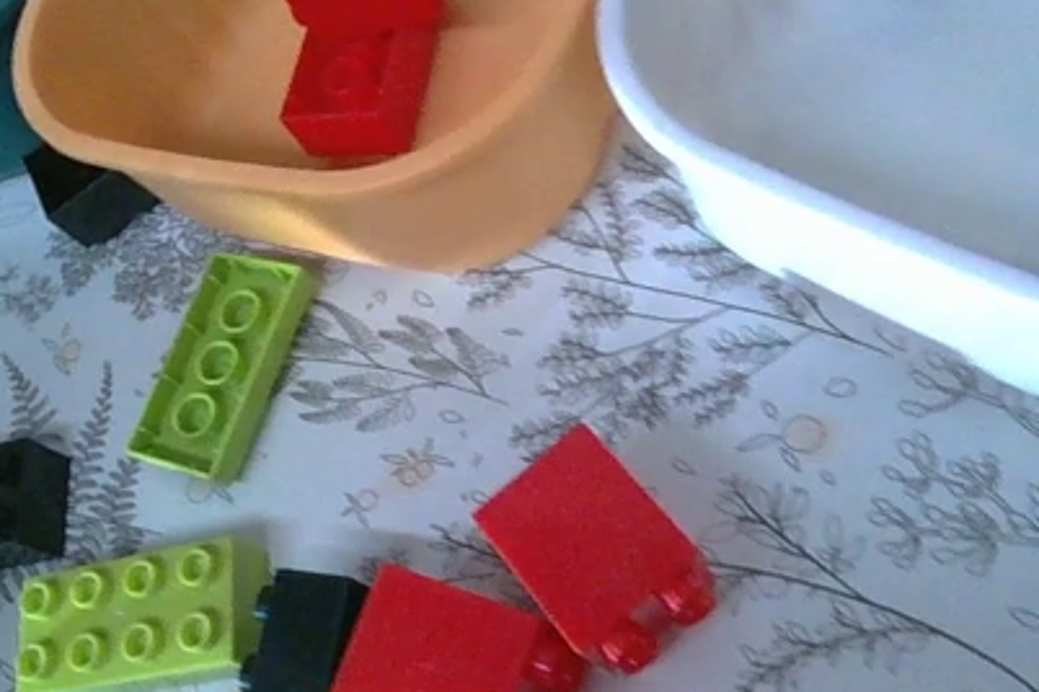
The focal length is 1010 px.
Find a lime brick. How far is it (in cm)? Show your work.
Position in the image: (208, 406)
Edges: (180, 467), (269, 261)
Size in the image = √((269 − 180)² + (467 − 261)²) = 224 px
Physical size ≈ 6.4 cm
Depth = focal length × physical size / size in the image = 1010 × 6.4 / 224 = 28.9 cm
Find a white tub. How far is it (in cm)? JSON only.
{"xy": [908, 143], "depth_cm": 24.2}
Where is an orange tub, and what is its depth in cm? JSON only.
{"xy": [156, 52], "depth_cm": 30.9}
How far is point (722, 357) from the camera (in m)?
0.24
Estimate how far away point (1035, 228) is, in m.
0.23
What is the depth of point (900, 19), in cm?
25.4
